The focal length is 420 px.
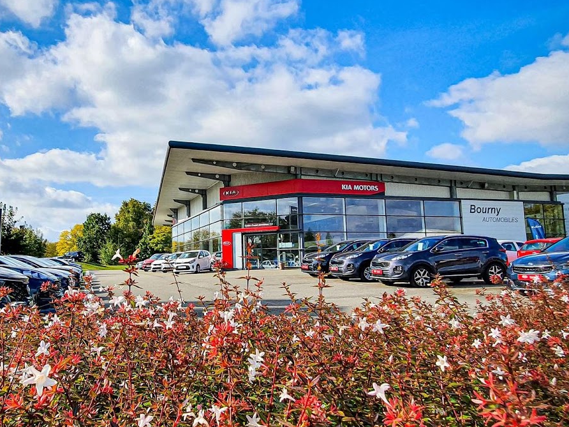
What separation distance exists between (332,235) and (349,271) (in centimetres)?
1608

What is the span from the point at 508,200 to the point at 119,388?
47877 mm

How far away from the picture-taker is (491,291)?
13172 millimetres

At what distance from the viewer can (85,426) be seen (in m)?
1.24

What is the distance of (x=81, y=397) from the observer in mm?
1414

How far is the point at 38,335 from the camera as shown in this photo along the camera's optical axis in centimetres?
229

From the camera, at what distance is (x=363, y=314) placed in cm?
319

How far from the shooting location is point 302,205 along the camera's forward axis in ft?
108

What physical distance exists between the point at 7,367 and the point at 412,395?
1.86 m

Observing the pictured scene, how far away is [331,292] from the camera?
500 inches

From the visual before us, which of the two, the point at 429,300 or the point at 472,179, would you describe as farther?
the point at 472,179

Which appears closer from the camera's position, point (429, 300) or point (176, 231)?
point (429, 300)

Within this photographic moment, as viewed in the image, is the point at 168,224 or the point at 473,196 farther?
the point at 168,224

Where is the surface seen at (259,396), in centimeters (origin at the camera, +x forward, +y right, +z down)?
(191, -13, 84)

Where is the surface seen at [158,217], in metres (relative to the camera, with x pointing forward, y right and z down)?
(63.01, -20.11, 0.72)

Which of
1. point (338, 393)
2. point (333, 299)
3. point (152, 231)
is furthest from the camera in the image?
point (152, 231)

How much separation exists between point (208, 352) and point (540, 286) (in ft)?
14.0

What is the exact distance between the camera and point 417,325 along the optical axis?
9.88 ft

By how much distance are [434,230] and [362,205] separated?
738 cm

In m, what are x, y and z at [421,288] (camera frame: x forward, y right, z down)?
(14.88, 4.29, 2.48)

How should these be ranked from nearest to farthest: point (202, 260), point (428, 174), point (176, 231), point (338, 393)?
point (338, 393) → point (202, 260) → point (428, 174) → point (176, 231)

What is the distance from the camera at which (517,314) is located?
3889mm

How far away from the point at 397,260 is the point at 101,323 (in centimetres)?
1340
